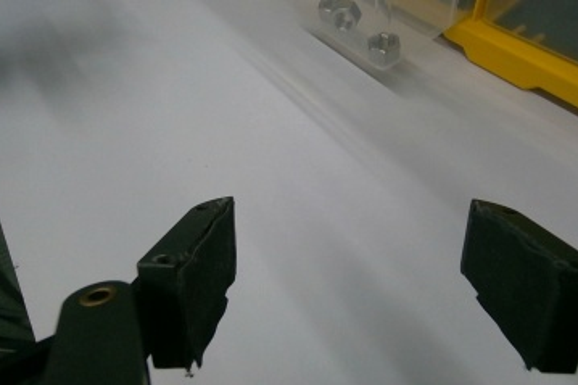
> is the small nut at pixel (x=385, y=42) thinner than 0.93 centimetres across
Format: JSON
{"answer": false}
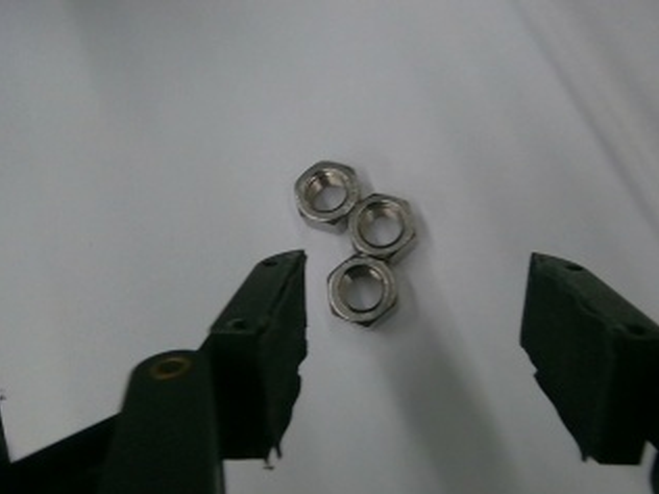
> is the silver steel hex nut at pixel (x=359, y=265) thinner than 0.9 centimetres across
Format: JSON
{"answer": false}
